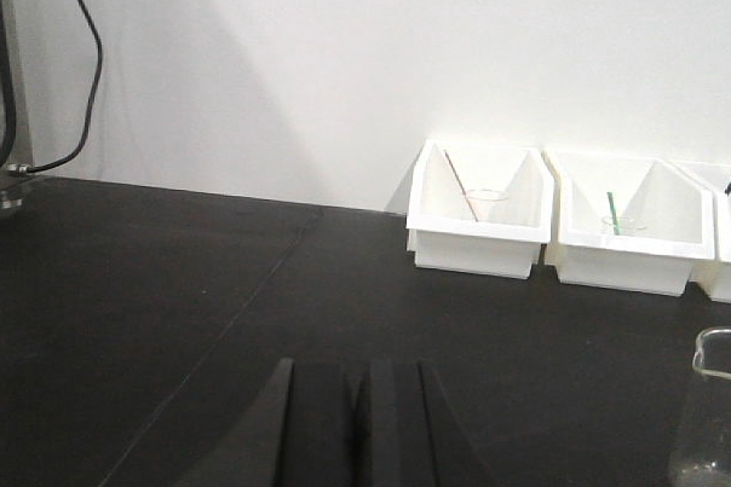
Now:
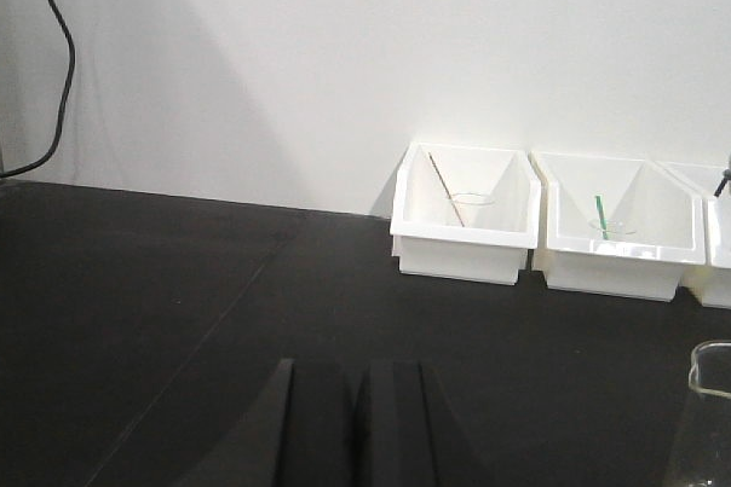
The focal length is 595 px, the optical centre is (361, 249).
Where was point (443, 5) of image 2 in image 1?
[459, 6]
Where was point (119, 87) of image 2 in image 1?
[144, 86]
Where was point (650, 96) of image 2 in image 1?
[663, 95]
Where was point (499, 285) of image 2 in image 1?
[512, 279]
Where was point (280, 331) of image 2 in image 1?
[301, 320]
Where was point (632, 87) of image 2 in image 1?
[645, 86]
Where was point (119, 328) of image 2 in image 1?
[148, 315]
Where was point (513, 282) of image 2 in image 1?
[526, 276]
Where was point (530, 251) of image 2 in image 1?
[543, 246]
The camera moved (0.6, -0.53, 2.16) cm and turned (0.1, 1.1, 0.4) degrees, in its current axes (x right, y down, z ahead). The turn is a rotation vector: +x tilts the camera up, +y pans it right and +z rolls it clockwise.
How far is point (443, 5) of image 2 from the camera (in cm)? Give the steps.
Same point in image 1: (459, 6)
Lens distortion: small
Corrected for the turn = (459, 6) rotated by (-0.1, -1.1, -0.4) degrees = (446, 7)
Disparity in x = 446 − 443 = 3 px, too small to triangulate
Estimated depth ≈ 75.9 cm
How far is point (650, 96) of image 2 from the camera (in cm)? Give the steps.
Same point in image 1: (663, 95)
Lens distortion: small
Corrected for the turn = (663, 95) rotated by (-0.1, -1.1, -0.4) degrees = (648, 96)
Disparity in x = 648 − 650 = -2 px, too small to triangulate
Estimated depth ≈ 77.1 cm
